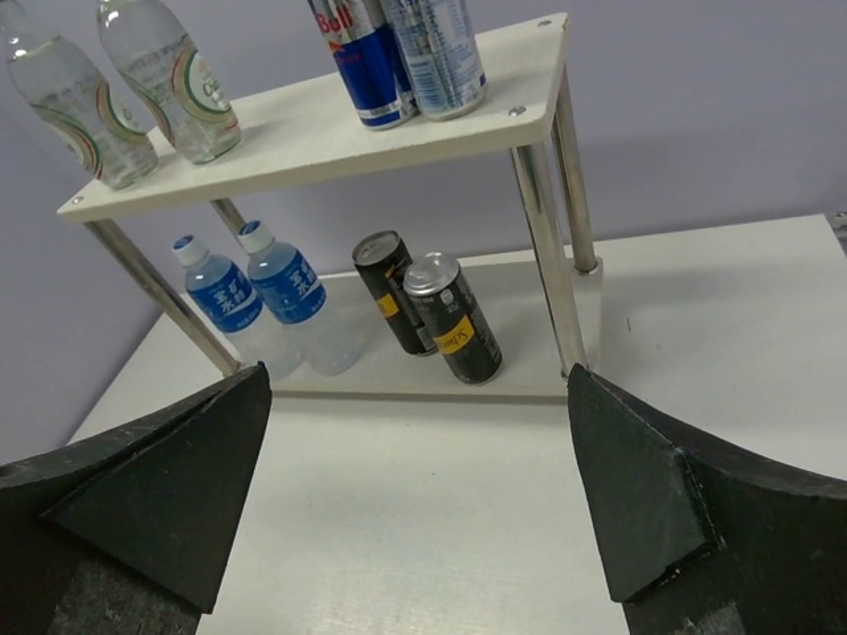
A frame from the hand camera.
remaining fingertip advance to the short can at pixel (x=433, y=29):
264 millimetres.
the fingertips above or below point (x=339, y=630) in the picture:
Above.
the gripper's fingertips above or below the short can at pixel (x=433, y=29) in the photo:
Below.
